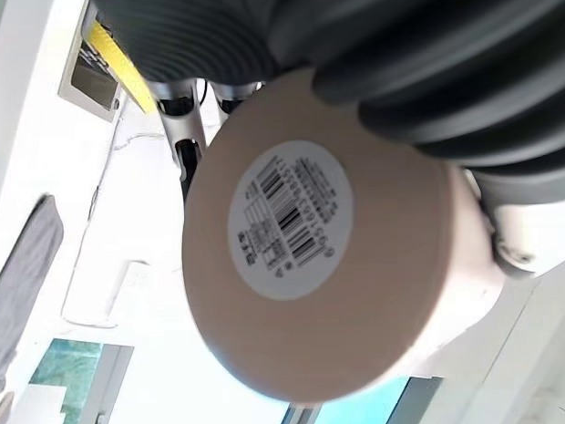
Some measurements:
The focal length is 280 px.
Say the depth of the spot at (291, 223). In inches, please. 3.2
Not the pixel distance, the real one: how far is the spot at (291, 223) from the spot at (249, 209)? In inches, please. 0.7
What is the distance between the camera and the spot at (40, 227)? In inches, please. 19.8
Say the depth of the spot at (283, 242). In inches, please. 3.2
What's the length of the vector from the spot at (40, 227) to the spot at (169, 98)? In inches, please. 21.7
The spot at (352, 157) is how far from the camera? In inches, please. 2.9
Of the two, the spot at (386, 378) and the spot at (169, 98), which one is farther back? spot at (169, 98)
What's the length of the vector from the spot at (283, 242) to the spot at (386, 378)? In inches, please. 1.7
